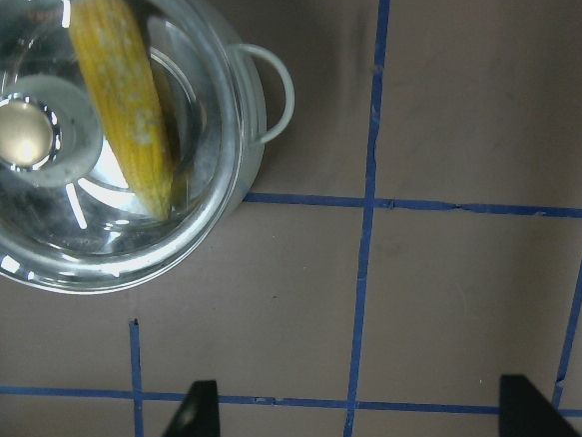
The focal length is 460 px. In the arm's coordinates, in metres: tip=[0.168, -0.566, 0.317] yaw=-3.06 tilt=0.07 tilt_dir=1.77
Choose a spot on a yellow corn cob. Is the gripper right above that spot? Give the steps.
Yellow corn cob: pixel (105, 34)
Where the gripper would land: (330, 218)
Gap right in the image ≈ -0.167 m
Gap up in the image ≈ 0.162 m
Image right, in the arm's axes = (cos(yaw), sin(yaw)) = (cos(-3.06), sin(-3.06)) = (-0.997, -0.082)
Image up, in the arm's axes = (-sin(yaw), cos(yaw)) = (0.082, -0.997)
Move = gap right × image right + gap up × image up = -0.167 × (-0.997, -0.082) + 0.162 × (0.082, -0.997) = (0.180, -0.148) m
New position = tip + move = (0.168, -0.566) + (0.180, -0.148) = (0.348, -0.714) m
Length of the move = √(0.180² + (-0.148)²) = 0.233 m
Lined up (within 0.02 m)? 0.233 ≥ 0.02, so no
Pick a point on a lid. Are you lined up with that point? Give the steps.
Lid: pixel (121, 115)
Where the gripper would land: (330, 218)
Gap right in the image ≈ -0.163 m
Gap up in the image ≈ 0.104 m
Image right, in the arm's axes = (cos(yaw), sin(yaw)) = (cos(-3.06), sin(-3.06)) = (-0.997, -0.082)
Image up, in the arm's axes = (-sin(yaw), cos(yaw)) = (0.082, -0.997)
Move = gap right × image right + gap up × image up = -0.163 × (-0.997, -0.082) + 0.104 × (0.082, -0.997) = (0.171, -0.090) m
New position = tip + move = (0.168, -0.566) + (0.171, -0.090) = (0.339, -0.656) m
Length of the move = √(0.171² + (-0.090)²) = 0.193 m
Lined up (within 0.02 m)? 0.193 ≥ 0.02, so no
